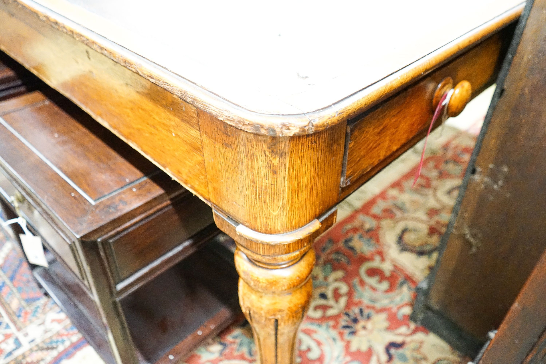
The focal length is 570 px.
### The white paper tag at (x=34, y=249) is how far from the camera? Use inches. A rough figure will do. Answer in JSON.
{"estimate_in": 30}

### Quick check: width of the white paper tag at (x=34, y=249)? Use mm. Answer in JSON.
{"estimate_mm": 26}

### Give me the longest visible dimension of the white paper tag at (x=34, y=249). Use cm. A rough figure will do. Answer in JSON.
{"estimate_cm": 5}

